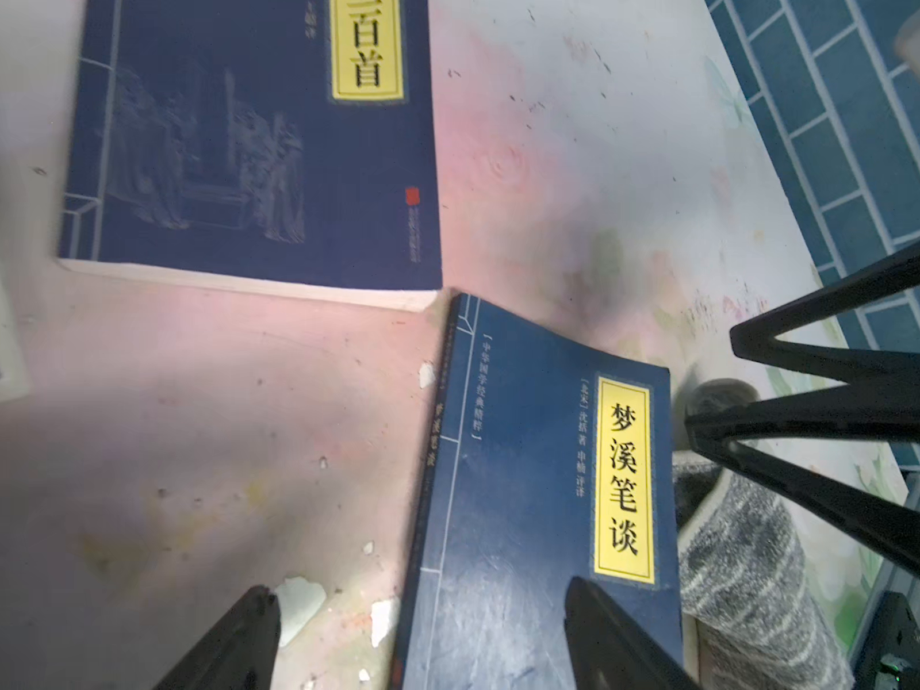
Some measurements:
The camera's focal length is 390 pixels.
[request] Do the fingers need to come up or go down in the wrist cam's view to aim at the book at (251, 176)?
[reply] Up
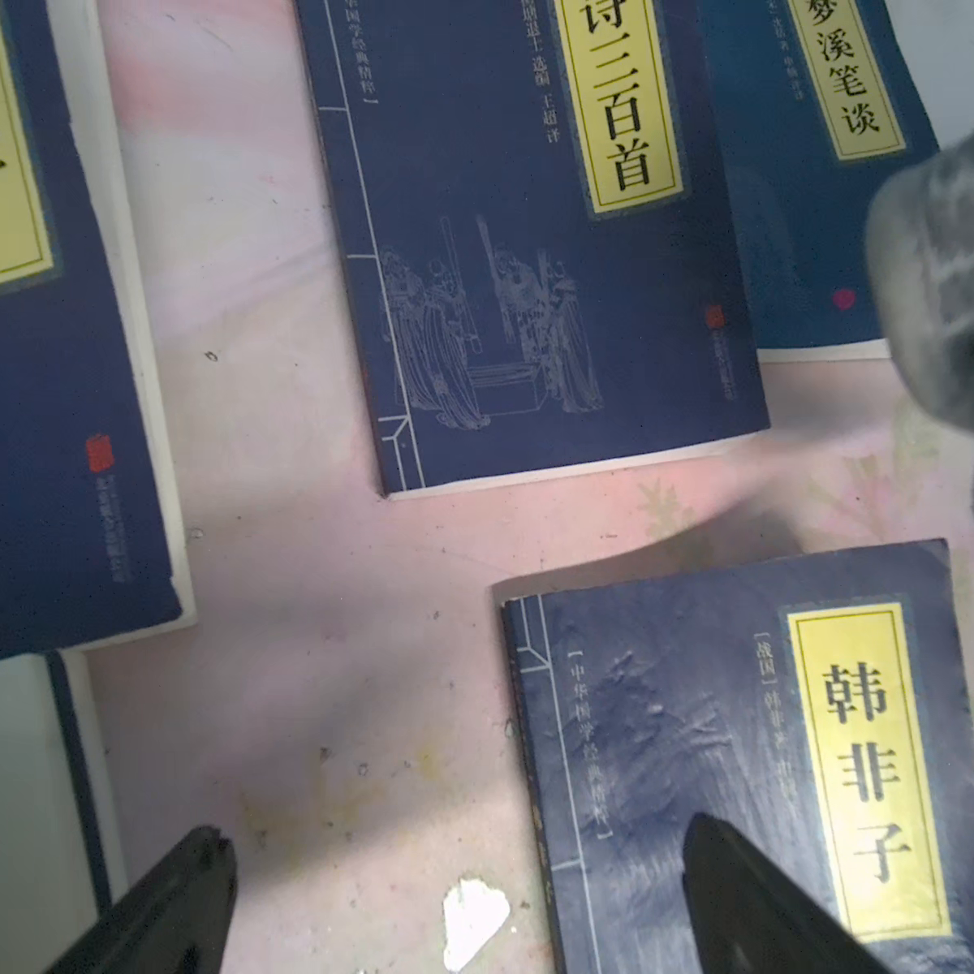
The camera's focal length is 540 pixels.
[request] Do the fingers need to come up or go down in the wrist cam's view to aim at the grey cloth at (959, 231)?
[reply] Up
